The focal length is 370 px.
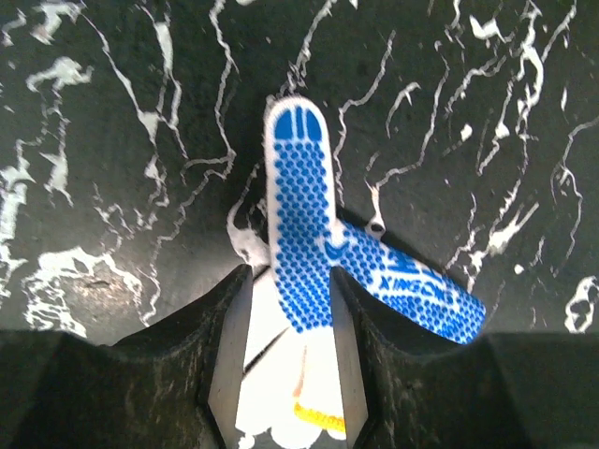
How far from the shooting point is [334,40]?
15.9cm

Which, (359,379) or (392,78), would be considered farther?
(392,78)

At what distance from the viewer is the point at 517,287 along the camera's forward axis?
21.7 centimetres

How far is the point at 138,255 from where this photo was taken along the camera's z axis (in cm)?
16.4

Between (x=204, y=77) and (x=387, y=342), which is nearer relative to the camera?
(x=387, y=342)

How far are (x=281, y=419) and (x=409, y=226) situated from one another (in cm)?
12.4

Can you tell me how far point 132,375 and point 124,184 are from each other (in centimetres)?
12.6

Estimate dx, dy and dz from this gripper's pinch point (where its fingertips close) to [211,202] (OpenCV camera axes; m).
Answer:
(-0.036, -0.030, 0.016)

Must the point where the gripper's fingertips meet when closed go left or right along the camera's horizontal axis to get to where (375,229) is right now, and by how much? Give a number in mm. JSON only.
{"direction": "right", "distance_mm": 43}

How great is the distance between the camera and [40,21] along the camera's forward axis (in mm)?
135

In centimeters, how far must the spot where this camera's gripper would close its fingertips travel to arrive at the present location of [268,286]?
3.2

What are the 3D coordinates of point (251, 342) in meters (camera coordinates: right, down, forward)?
(-0.020, 0.057, 0.182)

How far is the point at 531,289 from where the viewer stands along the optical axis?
0.22 m

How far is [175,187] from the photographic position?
16.0 centimetres

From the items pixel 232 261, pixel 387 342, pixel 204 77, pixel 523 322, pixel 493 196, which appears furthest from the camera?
pixel 523 322

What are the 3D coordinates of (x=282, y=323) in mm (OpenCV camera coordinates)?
(-5, 47, 183)

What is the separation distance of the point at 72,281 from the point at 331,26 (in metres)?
0.16

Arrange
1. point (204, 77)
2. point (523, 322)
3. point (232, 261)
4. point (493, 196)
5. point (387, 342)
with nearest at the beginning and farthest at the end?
1. point (387, 342)
2. point (204, 77)
3. point (232, 261)
4. point (493, 196)
5. point (523, 322)

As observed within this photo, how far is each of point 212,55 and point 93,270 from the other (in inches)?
4.19

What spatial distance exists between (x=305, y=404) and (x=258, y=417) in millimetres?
32

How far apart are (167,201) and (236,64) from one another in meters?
0.07

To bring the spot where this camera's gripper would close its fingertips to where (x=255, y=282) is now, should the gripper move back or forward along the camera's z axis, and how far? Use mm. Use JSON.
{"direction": "forward", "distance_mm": 27}

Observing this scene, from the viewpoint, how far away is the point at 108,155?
0.15m

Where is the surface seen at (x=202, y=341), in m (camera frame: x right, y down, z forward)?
(-0.018, 0.023, 0.074)

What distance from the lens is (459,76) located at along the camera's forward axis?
0.18m

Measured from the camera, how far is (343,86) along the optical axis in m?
0.17

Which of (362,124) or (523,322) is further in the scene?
(523,322)
